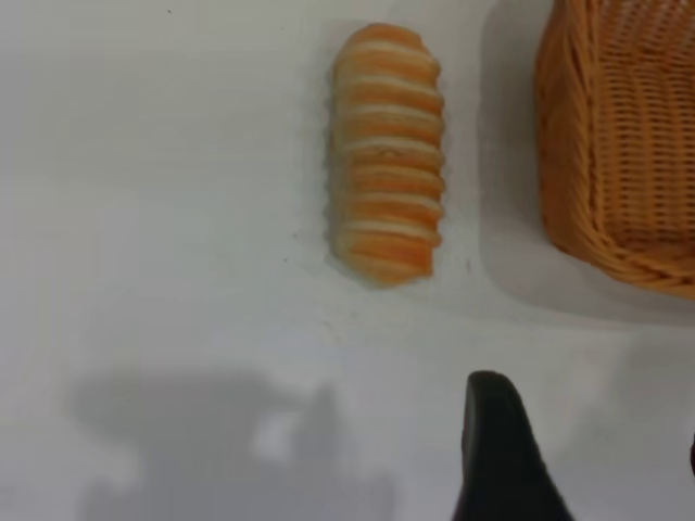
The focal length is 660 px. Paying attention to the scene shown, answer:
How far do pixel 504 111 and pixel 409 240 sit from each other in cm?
12.9

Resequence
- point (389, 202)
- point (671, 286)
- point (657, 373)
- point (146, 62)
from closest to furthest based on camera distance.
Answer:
point (671, 286)
point (389, 202)
point (146, 62)
point (657, 373)

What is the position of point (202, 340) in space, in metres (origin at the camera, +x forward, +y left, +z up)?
(0.348, 0.080, -0.038)

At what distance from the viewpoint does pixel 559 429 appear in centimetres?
38.3

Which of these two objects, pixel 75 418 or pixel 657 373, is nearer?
pixel 75 418

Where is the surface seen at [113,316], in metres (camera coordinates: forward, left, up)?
(0.341, 0.123, -0.024)

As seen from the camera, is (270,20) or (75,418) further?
(270,20)

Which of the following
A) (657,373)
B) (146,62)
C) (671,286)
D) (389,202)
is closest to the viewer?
(671,286)

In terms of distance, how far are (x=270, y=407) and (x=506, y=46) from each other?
27.0 cm

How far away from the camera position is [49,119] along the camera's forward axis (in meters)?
0.355

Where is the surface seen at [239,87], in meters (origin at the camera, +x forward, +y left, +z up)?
(0.383, 0.066, 0.104)

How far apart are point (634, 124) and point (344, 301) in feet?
0.711

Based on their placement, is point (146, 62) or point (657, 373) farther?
point (657, 373)

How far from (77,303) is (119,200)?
5.8 cm

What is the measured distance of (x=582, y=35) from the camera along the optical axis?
12.89 inches

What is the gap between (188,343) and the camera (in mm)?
346

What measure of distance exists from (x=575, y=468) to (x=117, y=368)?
255 millimetres

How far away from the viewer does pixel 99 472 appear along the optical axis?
0.324 m

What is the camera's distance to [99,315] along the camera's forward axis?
0.339 metres

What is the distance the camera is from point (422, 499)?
0.356 m

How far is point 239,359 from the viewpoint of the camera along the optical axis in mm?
350

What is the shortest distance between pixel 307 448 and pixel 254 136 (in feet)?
0.576

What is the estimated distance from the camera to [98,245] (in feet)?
1.137
